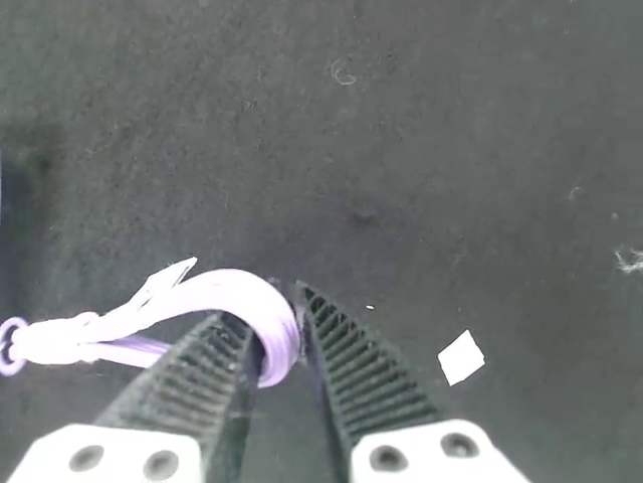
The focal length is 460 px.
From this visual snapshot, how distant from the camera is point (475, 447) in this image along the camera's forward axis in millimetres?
76

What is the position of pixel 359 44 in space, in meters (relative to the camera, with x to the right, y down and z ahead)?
(0.020, -0.092, 0.219)

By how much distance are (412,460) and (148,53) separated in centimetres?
20.1

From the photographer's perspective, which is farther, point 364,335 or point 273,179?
point 273,179

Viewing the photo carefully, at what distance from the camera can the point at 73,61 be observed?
8.01 inches

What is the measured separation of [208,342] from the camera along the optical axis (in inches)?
4.19

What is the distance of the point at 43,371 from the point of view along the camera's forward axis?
217 mm

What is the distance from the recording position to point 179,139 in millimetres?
213

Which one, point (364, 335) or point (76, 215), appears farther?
point (76, 215)

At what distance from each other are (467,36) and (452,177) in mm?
69

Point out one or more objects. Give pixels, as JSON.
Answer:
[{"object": "purple strap", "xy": [242, 303]}]

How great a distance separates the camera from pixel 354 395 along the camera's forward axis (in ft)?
0.301

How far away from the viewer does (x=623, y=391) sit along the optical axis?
0.857 feet

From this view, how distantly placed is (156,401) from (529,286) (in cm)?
21.4

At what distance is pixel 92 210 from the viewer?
21.2 cm

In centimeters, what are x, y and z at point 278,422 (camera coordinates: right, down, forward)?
(-2.0, 9.5, 23.6)

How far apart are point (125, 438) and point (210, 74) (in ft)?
0.572

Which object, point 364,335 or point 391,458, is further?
point 364,335
